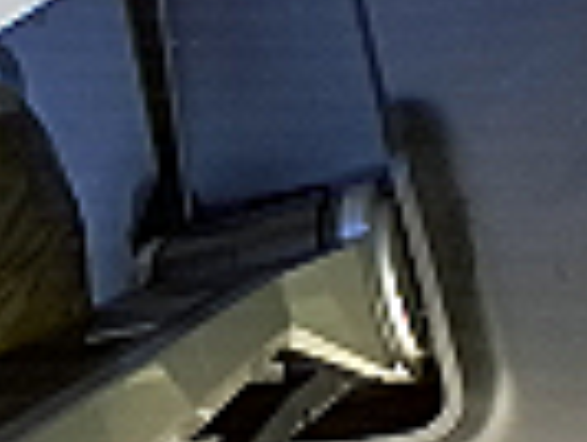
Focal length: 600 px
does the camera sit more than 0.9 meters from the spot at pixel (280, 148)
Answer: No
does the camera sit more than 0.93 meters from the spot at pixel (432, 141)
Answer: No
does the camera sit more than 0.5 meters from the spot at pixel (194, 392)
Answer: No
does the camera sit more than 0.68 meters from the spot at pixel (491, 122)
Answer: No
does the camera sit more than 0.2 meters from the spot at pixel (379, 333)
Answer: Yes
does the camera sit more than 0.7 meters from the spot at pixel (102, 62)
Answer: No
